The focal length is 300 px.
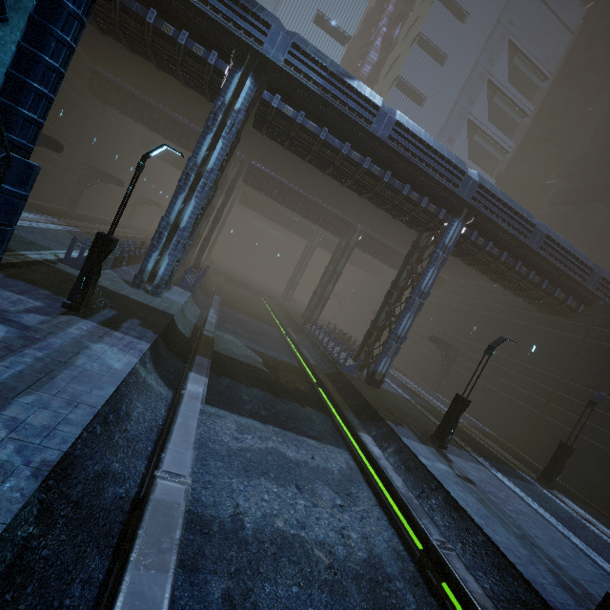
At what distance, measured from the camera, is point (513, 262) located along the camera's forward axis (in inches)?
764

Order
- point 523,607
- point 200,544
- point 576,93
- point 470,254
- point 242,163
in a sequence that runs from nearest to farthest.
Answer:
point 200,544 < point 523,607 < point 470,254 < point 242,163 < point 576,93

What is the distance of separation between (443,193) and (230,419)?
1609 centimetres

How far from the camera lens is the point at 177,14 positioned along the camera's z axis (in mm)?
12781

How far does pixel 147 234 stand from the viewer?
43.8 metres

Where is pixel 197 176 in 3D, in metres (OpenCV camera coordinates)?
(-5.80, -6.94, 16.50)

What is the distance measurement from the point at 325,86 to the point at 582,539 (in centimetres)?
2122

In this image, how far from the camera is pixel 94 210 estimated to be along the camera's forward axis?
36438mm

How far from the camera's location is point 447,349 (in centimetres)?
2942

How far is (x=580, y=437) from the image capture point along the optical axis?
62.2ft

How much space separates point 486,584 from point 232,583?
21.0 ft

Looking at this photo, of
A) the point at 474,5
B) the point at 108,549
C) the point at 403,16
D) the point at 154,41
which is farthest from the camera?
the point at 403,16

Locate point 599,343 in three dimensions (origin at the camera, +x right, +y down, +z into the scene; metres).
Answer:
(19.46, 2.55, 20.12)

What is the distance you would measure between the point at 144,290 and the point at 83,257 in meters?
2.87

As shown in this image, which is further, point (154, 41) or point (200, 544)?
point (154, 41)

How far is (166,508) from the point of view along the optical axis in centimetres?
487

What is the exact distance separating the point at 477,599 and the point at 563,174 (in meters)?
53.1

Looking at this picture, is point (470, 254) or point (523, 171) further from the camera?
point (523, 171)

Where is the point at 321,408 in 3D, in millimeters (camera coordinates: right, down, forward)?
(791, 4903, 14461)

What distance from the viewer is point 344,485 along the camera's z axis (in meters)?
9.23

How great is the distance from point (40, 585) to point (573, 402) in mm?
26685

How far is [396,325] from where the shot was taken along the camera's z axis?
1828 cm

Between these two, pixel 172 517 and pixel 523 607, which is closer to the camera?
pixel 172 517
